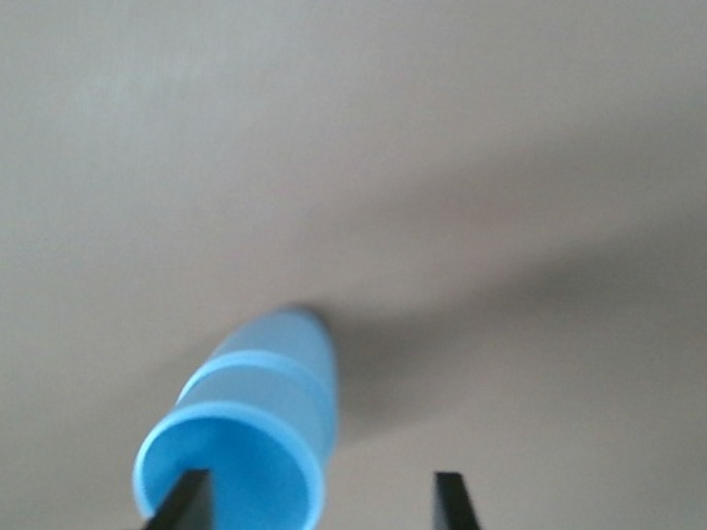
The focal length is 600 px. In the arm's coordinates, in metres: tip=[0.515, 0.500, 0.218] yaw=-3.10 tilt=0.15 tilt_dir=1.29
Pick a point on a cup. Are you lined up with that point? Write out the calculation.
Cup: pixel (255, 417)
Where the gripper would land: (362, 290)
Offset right in the image: about -0.034 m
Offset up in the image: about -0.009 m
Image right, in the arm's axes = (cos(yaw), sin(yaw)) = (cos(-3.10), sin(-3.10)) = (-0.999, -0.042)
Image up, in the arm's axes = (-sin(yaw), cos(yaw)) = (0.042, -0.999)
Move = offset right * image right + offset up * image up = -0.034 * (-0.999, -0.042) + (-0.009) * (0.042, -0.999) = (0.034, 0.010) m
Goal = tip + move = (0.515, 0.500) + (0.034, 0.010) = (0.549, 0.510) m
Length of the move = sqrt(0.034^2 + 0.010^2) = 0.035 m
Lined up (within 0.02 m)? 0.035 >= 0.02, so no
